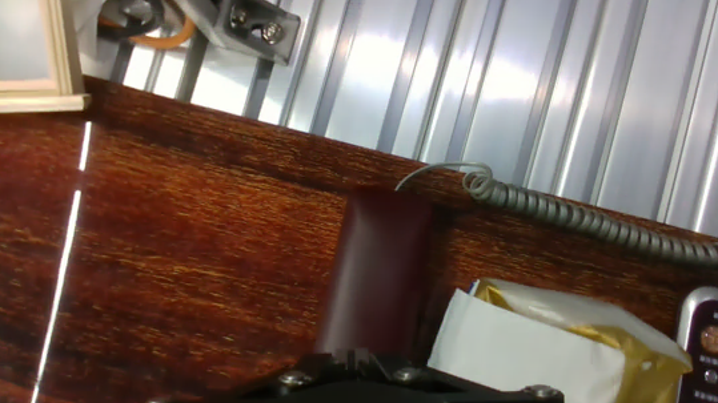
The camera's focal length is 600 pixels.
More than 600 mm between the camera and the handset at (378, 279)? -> No.
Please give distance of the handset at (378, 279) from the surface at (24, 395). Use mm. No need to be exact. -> Approximately 204 mm.
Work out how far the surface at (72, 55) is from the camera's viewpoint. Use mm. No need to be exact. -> Approximately 319 mm.
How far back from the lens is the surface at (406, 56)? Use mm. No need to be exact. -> Approximately 345 mm.
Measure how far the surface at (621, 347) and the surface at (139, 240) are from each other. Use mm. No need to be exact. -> Approximately 248 mm.
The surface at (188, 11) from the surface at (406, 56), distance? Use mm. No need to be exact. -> Approximately 123 mm.
